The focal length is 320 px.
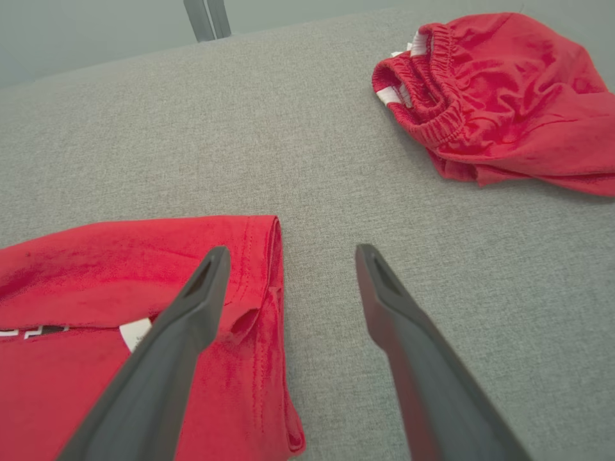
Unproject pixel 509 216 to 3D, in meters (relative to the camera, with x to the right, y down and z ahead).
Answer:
(0.129, -0.009, 0.213)

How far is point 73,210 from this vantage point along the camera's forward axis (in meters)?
0.228

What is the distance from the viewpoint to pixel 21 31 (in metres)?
0.545

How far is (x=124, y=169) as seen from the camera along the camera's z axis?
0.812 ft

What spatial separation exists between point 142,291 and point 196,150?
0.414ft

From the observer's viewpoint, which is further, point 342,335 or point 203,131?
point 203,131

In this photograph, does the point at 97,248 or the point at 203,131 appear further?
the point at 203,131

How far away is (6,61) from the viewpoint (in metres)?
0.581

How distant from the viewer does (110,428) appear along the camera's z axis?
5.1 cm

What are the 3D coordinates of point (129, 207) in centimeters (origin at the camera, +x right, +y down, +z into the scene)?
(-13.3, -1.7, 22.7)

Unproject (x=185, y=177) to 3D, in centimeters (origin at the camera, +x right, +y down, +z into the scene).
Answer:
(-9.5, -4.1, 23.9)

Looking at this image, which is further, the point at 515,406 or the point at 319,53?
the point at 319,53

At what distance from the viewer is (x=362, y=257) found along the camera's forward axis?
0.340 ft

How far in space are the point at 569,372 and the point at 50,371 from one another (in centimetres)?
28.6

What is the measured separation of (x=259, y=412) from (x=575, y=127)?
247mm

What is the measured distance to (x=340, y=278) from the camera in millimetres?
196

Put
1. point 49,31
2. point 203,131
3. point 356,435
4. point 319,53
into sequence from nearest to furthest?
point 356,435
point 203,131
point 319,53
point 49,31

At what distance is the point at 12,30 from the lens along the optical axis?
54.0 centimetres

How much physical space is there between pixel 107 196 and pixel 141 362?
0.706 ft

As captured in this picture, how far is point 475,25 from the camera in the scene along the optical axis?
10.13 inches

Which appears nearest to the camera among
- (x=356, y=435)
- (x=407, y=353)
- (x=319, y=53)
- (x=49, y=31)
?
(x=407, y=353)

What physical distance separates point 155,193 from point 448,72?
238mm

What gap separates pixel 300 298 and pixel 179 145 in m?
0.167
